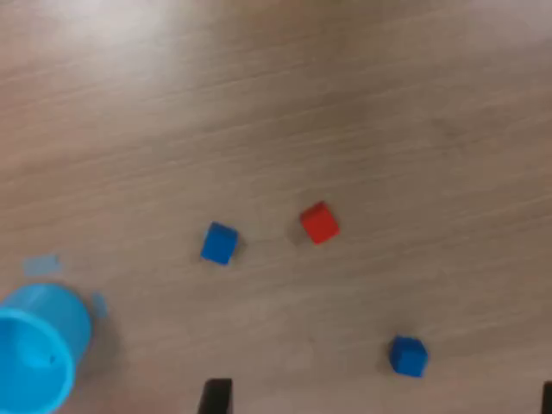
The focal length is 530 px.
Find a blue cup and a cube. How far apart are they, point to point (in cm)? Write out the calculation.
Blue cup: pixel (45, 319), depth ~ 41.9 cm
Cube: pixel (221, 239), depth ~ 45.0 cm
Difference in the image plane ~ 14.8 cm
Depth difference = 45.0 - 41.9 = 3.1 cm
Total distance = sqrt(difference in the image plane**2 + depth difference**2) = sqrt(14.8**2 + 3.1**2) = 15.1 cm
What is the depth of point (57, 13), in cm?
42.6
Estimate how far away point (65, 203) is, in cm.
46.7
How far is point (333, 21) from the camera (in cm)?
43.3
